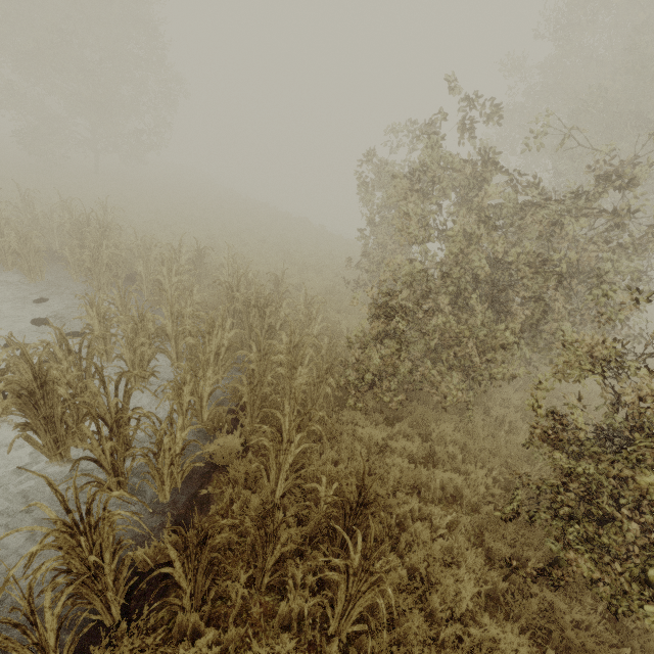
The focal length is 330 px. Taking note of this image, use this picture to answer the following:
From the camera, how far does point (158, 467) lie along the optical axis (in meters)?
4.31

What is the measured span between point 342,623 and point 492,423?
207 inches

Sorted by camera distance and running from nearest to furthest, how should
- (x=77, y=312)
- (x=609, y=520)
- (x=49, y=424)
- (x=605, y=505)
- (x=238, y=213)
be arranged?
1. (x=605, y=505)
2. (x=609, y=520)
3. (x=49, y=424)
4. (x=77, y=312)
5. (x=238, y=213)

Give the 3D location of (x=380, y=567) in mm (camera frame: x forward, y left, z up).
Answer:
(4070, -668, -2995)

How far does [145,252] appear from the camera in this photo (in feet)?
34.3

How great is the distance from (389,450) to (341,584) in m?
2.79

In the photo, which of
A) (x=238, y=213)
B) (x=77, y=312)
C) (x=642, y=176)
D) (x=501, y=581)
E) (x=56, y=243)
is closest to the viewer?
(x=501, y=581)

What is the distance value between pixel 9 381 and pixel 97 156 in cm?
2742

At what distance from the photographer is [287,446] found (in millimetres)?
4371

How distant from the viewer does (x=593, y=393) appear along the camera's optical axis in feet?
29.3

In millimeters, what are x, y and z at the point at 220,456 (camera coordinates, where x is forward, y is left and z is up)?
(5070, 1656, -2004)

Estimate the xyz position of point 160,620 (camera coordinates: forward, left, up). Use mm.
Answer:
(3449, 1752, -3099)

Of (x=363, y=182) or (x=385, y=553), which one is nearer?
(x=385, y=553)

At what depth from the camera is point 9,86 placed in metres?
19.9

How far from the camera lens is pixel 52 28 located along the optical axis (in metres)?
16.5

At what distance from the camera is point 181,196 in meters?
24.5

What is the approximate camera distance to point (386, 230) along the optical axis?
34.9 ft

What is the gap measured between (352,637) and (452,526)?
2.23 meters

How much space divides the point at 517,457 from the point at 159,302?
9.44m

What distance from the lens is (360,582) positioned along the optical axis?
10.4 feet

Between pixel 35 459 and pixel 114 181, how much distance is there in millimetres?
25220

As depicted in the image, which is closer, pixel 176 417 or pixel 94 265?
pixel 176 417

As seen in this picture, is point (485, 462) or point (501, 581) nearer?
point (501, 581)
